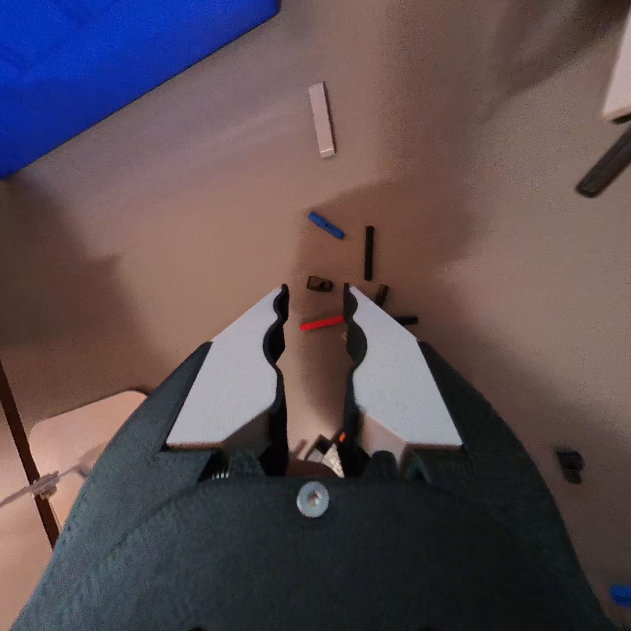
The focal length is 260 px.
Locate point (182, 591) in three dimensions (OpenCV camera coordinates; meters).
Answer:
(-0.020, 0.041, 0.039)

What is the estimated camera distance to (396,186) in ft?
0.498

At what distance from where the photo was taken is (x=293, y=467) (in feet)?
0.610

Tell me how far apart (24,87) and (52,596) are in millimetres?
245

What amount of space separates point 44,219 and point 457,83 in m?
0.314

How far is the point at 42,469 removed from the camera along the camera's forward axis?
0.253 m

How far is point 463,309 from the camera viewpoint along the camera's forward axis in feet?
0.495

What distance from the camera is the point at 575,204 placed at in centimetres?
13.3

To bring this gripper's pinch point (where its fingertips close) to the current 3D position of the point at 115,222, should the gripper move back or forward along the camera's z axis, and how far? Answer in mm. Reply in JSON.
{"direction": "forward", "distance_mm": 51}

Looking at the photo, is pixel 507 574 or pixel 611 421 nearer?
pixel 507 574

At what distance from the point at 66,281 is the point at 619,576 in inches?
16.65

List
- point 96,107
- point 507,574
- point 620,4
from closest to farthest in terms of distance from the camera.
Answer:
point 507,574 → point 620,4 → point 96,107

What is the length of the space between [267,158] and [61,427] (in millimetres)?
292

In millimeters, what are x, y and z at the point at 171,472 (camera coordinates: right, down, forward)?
(-31, 34, 57)

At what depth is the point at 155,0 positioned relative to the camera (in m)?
0.130

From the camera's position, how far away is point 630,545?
144 millimetres

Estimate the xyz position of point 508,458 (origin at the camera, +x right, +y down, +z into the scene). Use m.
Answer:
(0.043, 0.032, 0.059)

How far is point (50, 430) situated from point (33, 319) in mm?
103

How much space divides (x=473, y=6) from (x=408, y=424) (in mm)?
202

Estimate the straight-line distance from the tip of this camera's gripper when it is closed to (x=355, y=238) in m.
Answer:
0.041

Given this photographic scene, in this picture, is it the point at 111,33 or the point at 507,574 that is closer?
the point at 507,574

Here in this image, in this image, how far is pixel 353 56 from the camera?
0.149 meters

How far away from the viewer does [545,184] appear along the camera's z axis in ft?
0.442

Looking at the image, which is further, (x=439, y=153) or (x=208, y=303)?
(x=208, y=303)

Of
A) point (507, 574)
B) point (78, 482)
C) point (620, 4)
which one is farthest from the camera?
point (78, 482)

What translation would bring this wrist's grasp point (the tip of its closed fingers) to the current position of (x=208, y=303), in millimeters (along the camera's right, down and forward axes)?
(-77, 7, 40)

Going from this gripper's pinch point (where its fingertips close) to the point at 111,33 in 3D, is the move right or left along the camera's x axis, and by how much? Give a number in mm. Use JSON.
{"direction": "left", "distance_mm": 107}
